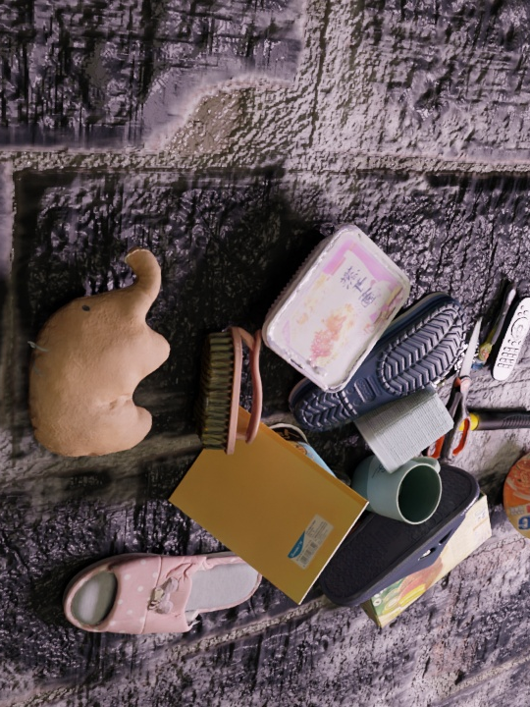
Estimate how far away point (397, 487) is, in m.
1.212
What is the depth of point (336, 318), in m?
1.039
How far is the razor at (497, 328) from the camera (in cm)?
131.7
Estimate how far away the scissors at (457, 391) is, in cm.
127.2
